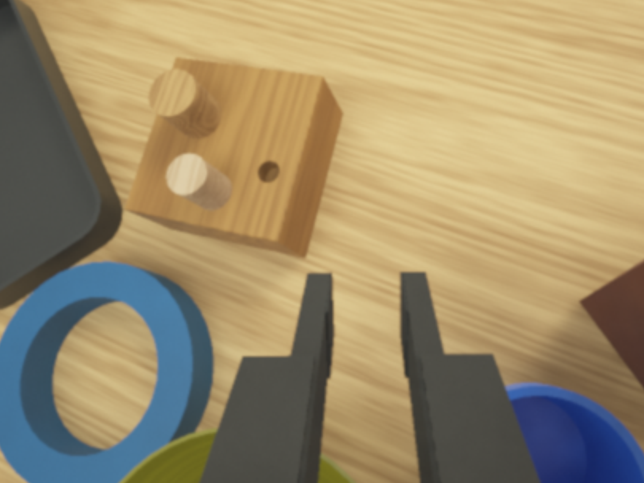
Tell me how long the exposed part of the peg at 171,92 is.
2.8cm.

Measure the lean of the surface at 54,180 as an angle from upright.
90°.

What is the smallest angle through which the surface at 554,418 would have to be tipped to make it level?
1°.

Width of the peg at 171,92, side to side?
2.3cm.

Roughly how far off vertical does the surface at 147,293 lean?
90°.

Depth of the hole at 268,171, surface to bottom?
1.1cm.

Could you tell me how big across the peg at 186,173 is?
1.9cm.

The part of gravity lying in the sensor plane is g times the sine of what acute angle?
19°.

